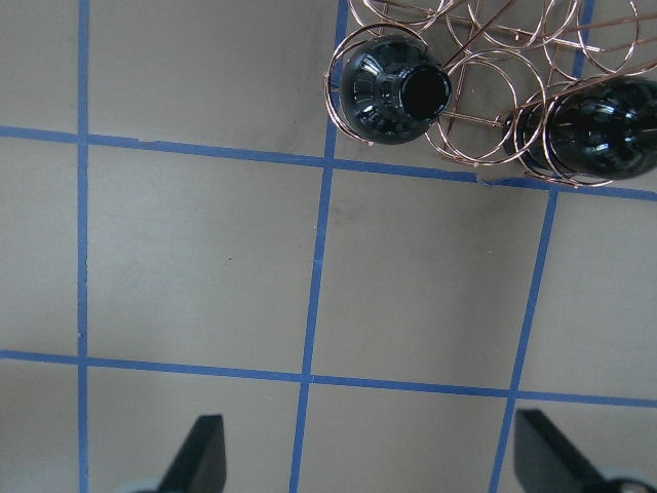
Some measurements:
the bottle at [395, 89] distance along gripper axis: 3.4 in
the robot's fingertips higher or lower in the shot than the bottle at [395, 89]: lower
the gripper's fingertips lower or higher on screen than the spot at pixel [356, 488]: higher
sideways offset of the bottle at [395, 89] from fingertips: right by 0.8 in
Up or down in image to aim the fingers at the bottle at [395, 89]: up
